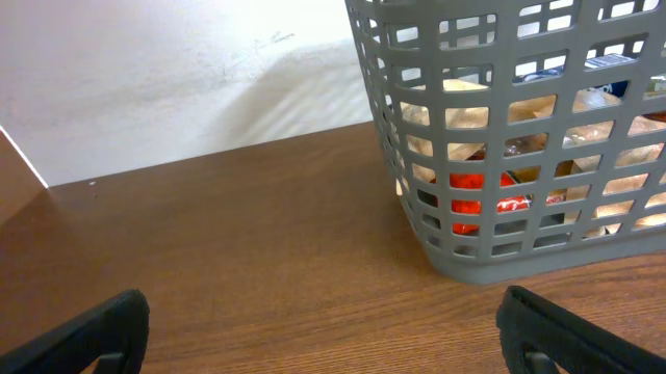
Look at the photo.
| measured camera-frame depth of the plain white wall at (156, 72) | 55.8 centimeters |
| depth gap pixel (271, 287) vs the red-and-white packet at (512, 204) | 9.6 centimeters |
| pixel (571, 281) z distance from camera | 27.6 centimeters |
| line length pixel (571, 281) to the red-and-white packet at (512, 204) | 10.3 centimeters |
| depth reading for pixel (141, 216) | 49.6 centimeters |
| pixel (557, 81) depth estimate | 16.9 centimeters |
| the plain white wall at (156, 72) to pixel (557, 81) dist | 58.0 centimeters |
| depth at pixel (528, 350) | 8.2 centimeters |
